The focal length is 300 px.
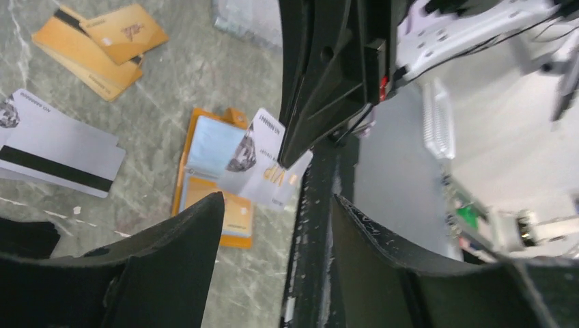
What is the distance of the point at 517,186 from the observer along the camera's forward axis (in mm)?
1788

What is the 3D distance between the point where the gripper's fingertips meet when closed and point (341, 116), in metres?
0.10

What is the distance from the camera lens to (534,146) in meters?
1.41

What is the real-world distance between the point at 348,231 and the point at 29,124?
30.3 cm

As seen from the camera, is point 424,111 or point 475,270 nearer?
point 475,270

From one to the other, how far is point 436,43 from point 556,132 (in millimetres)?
1289

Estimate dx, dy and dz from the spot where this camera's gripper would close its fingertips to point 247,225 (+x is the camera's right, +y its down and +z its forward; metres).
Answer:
(-0.045, 0.056, 0.218)

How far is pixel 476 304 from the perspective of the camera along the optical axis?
1.53 inches

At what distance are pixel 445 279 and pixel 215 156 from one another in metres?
0.34

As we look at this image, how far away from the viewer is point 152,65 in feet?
1.17

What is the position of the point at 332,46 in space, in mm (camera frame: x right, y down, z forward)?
(26, -70, 172)

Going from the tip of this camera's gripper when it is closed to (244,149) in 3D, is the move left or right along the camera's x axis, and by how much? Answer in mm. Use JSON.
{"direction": "left", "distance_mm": 22}

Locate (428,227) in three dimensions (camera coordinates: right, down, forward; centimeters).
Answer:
(33.8, 14.8, 70.9)

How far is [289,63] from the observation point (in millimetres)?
195

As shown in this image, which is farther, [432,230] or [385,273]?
[432,230]

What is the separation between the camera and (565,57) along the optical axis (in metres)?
0.72

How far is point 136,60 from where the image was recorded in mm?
341

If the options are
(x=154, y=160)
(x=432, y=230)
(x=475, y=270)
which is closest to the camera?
(x=475, y=270)

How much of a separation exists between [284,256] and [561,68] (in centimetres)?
84.2

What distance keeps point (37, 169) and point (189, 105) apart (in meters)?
0.17

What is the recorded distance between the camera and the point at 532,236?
0.89 m

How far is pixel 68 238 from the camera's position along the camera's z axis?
0.26 m

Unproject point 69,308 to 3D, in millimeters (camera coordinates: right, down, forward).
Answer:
(-36, 24, 49)

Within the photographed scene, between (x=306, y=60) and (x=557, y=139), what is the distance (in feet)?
5.50

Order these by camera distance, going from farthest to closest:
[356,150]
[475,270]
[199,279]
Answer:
[356,150], [199,279], [475,270]

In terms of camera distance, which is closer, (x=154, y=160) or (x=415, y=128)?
(x=154, y=160)

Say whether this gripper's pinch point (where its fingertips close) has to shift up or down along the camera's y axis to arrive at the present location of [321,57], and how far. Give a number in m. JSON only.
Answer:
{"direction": "up", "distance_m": 0.084}
